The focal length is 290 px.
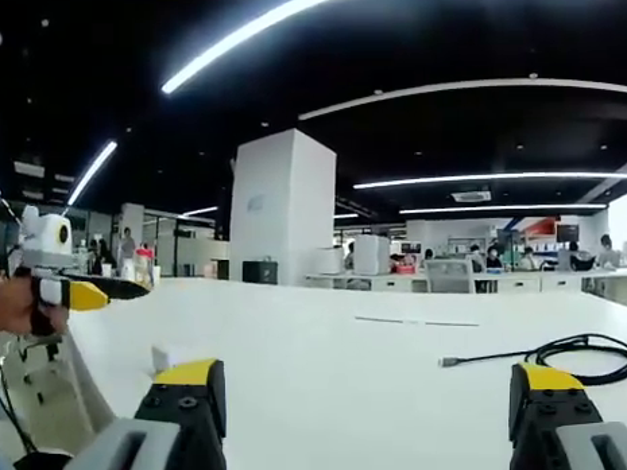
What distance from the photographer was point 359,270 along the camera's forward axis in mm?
2940

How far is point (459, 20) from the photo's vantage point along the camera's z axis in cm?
163.8

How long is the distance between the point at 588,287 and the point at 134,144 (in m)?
6.472

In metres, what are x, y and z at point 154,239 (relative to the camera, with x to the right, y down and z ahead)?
(-4.009, 0.071, 6.301)

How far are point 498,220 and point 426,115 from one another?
315.1cm

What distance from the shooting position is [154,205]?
667.0 cm

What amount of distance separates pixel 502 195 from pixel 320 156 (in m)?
3.786

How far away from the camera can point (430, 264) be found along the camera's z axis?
2.237 meters

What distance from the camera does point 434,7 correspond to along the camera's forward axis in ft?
5.148

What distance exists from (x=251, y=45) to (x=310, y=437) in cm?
287.1

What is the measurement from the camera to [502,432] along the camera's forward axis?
144 mm

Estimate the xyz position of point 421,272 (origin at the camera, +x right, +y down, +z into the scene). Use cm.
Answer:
(128.3, 45.5, 320.6)

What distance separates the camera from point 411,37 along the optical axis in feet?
6.443

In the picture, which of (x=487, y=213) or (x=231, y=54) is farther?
(x=487, y=213)

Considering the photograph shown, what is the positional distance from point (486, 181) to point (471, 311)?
494.4 centimetres

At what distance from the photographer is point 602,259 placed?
6.906 feet

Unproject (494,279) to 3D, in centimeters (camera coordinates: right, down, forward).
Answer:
(159.2, 39.9, 213.9)

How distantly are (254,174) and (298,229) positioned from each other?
40.83 inches

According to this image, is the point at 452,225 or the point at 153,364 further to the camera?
the point at 452,225

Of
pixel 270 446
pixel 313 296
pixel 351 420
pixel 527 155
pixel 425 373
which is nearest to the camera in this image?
pixel 270 446

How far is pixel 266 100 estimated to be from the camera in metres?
3.105

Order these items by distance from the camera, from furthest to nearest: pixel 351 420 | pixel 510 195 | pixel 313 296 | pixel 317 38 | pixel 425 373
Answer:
1. pixel 510 195
2. pixel 317 38
3. pixel 313 296
4. pixel 425 373
5. pixel 351 420

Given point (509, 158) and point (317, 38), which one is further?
point (509, 158)
